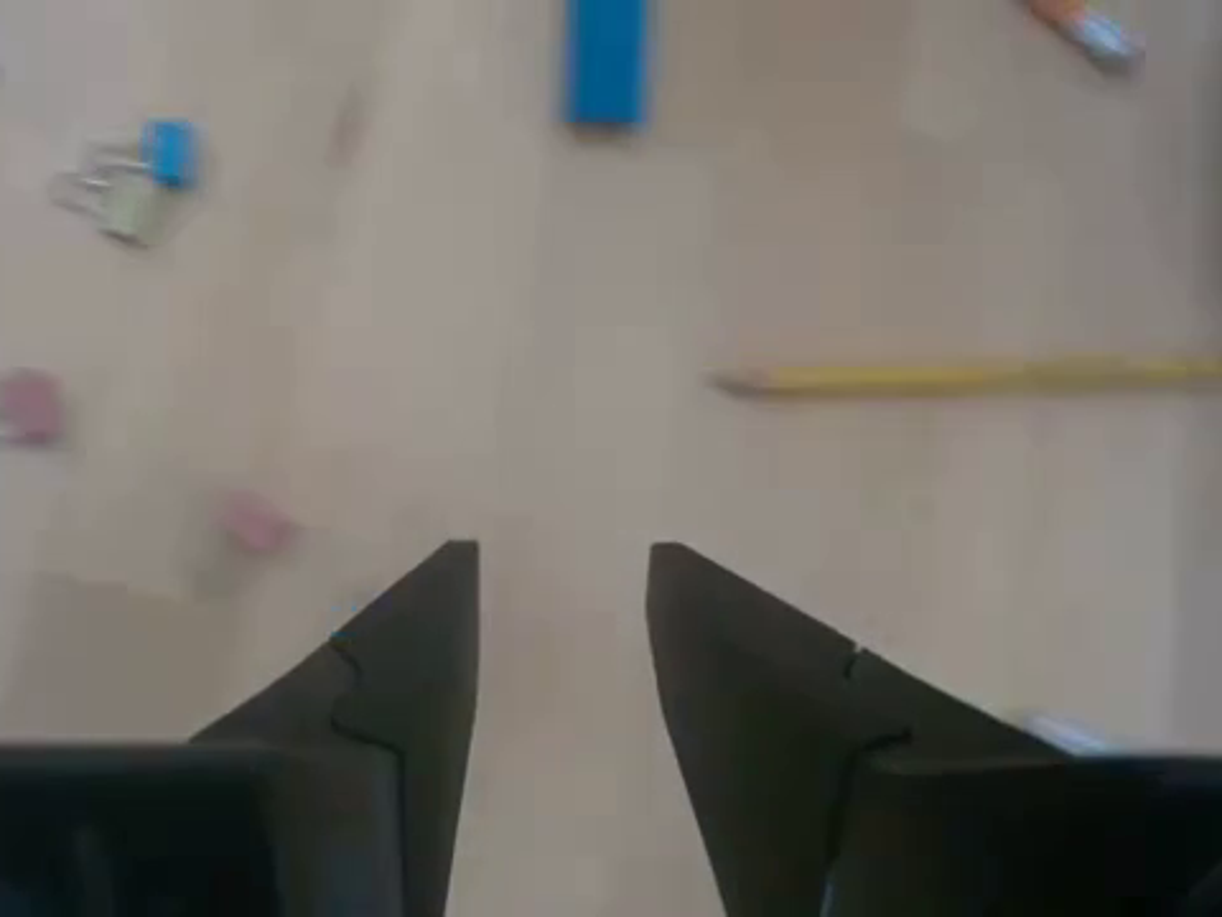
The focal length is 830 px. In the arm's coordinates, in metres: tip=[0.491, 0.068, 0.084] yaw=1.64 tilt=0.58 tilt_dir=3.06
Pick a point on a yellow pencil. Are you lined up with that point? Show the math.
Yellow pencil: pixel (1004, 378)
Where the gripper would land: (498, 616)
Offset right in the image ≈ 0.129 m
Offset up in the image ≈ 0.060 m
Image right, in the arm's axes = (cos(yaw), sin(yaw)) = (cos(1.64), sin(1.64)) = (-0.069, 0.998)
Image up, in the arm's axes = (-sin(yaw), cos(yaw)) = (-0.998, -0.069)
Move = offset right * image right + offset up * image up = 0.129 * (-0.069, 0.998) + 0.060 * (-0.998, -0.069) = (-0.069, 0.125) m
New position = tip + move = (0.491, 0.068) + (-0.069, 0.125) = (0.422, 0.193) m
Length of the move = sqrt((-0.069)^2 + 0.125^2) = 0.143 m
Lined up (within 0.02 m)? 0.143 >= 0.02, so no
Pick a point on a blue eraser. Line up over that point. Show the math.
Blue eraser: pixel (607, 59)
Where the gripper would land: (498, 616)
Offset right in the image ≈ 0.026 m
Offset up in the image ≈ 0.139 m
Image right, in the arm's axes = (cos(yaw), sin(yaw)) = (cos(1.64), sin(1.64)) = (-0.069, 0.998)
Image up, in the arm's axes = (-sin(yaw), cos(yaw)) = (-0.998, -0.069)
Move = offset right * image right + offset up * image up = 0.026 * (-0.069, 0.998) + 0.139 * (-0.998, -0.069) = (-0.141, 0.016) m
New position = tip + move = (0.491, 0.068) + (-0.141, 0.016) = (0.350, 0.084) m
Length of the move = sqrt((-0.141)^2 + 0.016^2) = 0.142 m
Lined up before moving (within 0.02 m)? 0.142 >= 0.02, so no
